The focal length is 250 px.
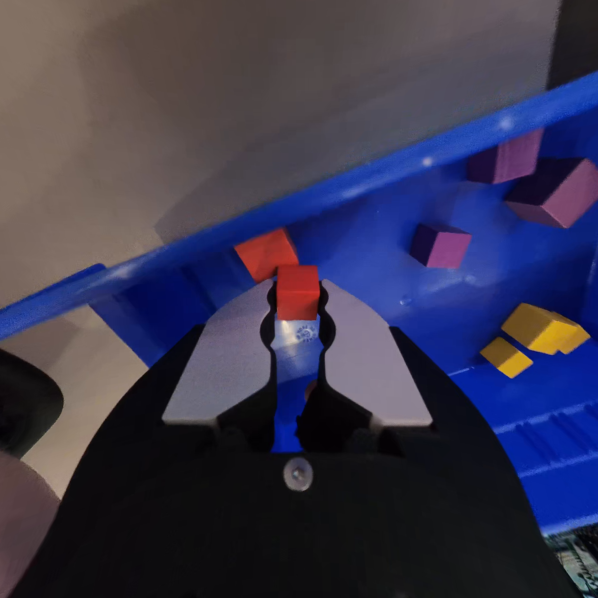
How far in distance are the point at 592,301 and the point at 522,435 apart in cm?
11.2

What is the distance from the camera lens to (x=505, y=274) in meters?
0.175

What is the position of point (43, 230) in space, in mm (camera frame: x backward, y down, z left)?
(-136, -37, 139)

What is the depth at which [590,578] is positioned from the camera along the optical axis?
123.13 inches

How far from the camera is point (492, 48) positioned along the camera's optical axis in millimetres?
116

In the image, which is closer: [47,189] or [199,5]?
[199,5]

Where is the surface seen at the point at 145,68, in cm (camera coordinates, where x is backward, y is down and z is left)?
(-10.9, -10.0, 6.7)

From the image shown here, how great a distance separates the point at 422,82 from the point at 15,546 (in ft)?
1.132

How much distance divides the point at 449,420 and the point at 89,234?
18.5 centimetres

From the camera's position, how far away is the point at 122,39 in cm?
10.4

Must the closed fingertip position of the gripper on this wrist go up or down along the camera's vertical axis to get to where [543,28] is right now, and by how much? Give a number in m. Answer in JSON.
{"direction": "up", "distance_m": 0.115}

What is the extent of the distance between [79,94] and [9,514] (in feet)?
0.799

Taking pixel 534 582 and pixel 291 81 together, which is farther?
pixel 291 81

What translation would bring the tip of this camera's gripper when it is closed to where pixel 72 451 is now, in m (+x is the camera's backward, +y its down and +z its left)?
(-0.084, 0.147, 0.206)

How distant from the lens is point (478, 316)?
0.191 meters

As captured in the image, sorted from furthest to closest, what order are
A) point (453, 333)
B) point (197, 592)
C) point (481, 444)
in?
point (453, 333) → point (481, 444) → point (197, 592)

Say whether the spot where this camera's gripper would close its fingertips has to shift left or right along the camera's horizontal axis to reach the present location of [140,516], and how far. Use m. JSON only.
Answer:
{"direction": "left", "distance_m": 0.027}

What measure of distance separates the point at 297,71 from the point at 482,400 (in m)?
0.245

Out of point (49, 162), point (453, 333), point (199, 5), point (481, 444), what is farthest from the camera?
point (453, 333)

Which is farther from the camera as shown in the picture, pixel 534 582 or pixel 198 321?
pixel 198 321

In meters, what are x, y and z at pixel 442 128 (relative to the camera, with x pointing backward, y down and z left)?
(-0.131, -0.089, -0.075)

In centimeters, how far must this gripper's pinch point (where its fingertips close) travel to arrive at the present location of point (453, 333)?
13.8

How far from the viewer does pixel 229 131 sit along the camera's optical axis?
123 mm

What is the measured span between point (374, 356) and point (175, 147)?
134mm

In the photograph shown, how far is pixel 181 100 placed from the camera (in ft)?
0.378

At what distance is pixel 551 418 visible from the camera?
173 millimetres

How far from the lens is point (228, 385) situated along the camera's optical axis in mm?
72
